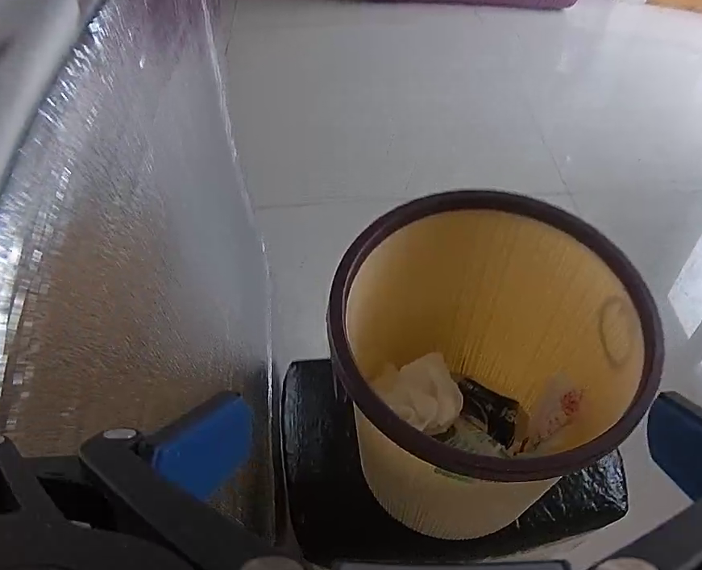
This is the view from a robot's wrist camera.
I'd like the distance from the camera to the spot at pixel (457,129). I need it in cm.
138.7 cm.
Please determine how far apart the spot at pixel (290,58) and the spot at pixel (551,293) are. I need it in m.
Close to 1.257 m.
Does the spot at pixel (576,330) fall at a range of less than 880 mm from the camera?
Yes.
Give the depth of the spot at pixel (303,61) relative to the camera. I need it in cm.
About 155.3 cm.
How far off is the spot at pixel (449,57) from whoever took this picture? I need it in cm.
It's roughly 160.2 cm from the lens.
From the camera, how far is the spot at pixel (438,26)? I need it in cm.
172.1 cm.
